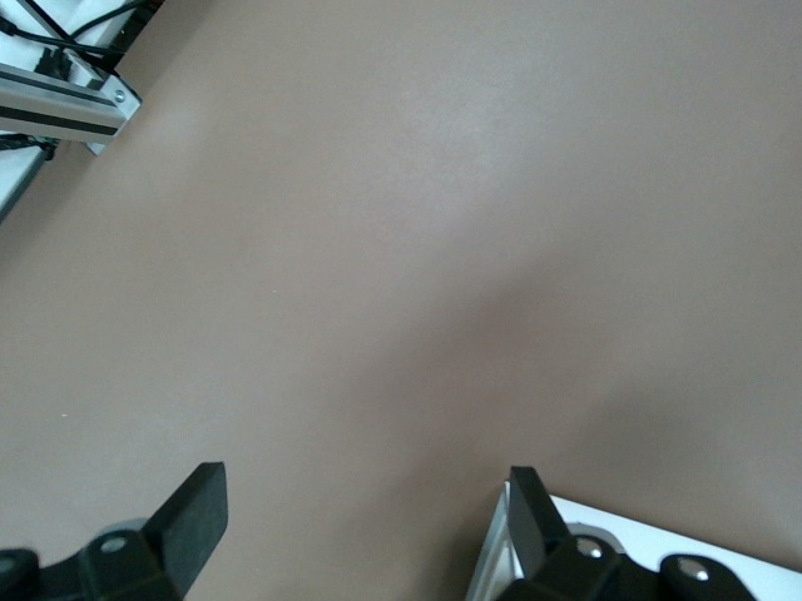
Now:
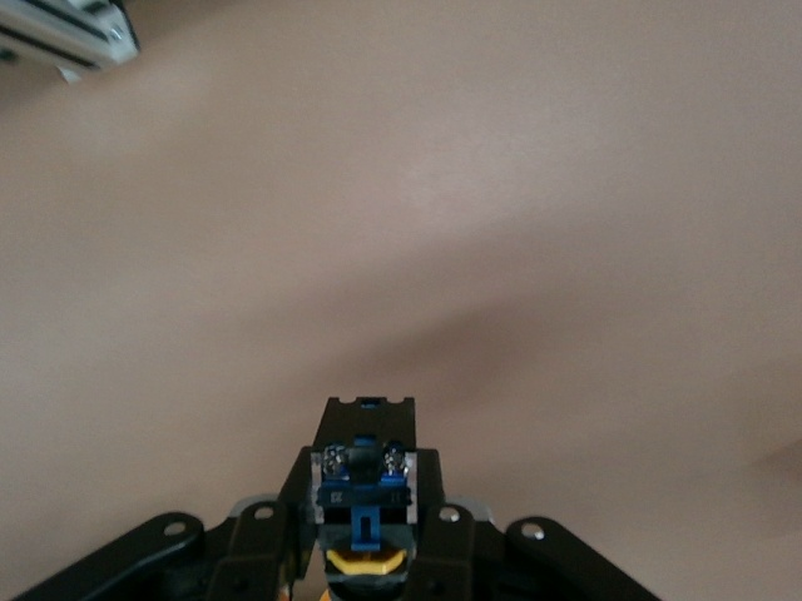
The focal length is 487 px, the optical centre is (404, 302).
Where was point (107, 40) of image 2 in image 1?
[114, 105]
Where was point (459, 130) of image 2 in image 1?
[428, 42]
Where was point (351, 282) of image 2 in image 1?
[390, 217]
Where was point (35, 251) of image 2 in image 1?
[124, 308]
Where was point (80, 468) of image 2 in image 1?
[229, 482]
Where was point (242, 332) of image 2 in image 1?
[316, 303]
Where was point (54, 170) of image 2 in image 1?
[113, 233]
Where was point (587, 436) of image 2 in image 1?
[659, 265]
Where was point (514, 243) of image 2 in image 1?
[517, 118]
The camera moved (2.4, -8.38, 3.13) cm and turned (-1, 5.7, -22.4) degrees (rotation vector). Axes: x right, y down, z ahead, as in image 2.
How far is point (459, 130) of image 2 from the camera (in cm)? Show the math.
Match in image 1: (428, 42)
Lens distortion: small
Without the rotation = (428, 42) rotated by (1, -5.7, 22.4) degrees = (480, 53)
Disparity in y = 53 - 130 = -77 px
Pixels from centre = 53 - 302 = -249 px
Depth = (focal length * move down - pixels from centre * move ahead) / disparity = (487 * (-8.38) - (-249) * 3.13) / (-77) = (-4081.06 - (-779.37)) / (-77) = -3301.69 / (-77) = 42.9 cm
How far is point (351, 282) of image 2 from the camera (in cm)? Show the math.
Match in image 1: (390, 217)
Lens distortion: small
Without the rotation = (390, 217) rotated by (1, -5.7, 22.4) degrees = (378, 200)
Disparity in y = 200 - 282 = -82 px
Pixels from centre = 200 - 302 = -102 px
Depth = (focal length * move down - pixels from centre * move ahead) / disparity = (487 * (-8.38) - (-102) * 3.13) / (-82) = (-4081.06 - (-319.26)) / (-82) = -3761.8 / (-82) = 45.9 cm
